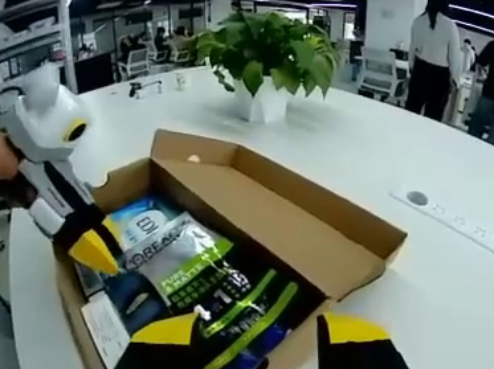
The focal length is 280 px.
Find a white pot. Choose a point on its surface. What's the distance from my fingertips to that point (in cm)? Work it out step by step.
Where the fingertips would meet: at (281, 309), depth ≈ 12.8 cm
White pot: at (264, 107), depth ≈ 69.0 cm
Ahead = object depth - fingertip depth = 69.0 - 12.8 = 56.2 cm
Right of the fingertips ≈ 0.5 cm
Down from the fingertips ≈ -28.0 cm
Distance = √(ahead² + right² + down²) = √(56.2² + 0.5² + (-28.0)²) = 62.8 cm
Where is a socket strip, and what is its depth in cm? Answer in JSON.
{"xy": [458, 222], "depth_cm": 36.6}
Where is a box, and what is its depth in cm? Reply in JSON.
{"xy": [329, 242], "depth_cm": 28.4}
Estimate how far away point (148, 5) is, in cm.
502.0
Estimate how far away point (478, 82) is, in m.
1.880
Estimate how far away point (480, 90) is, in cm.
187.2
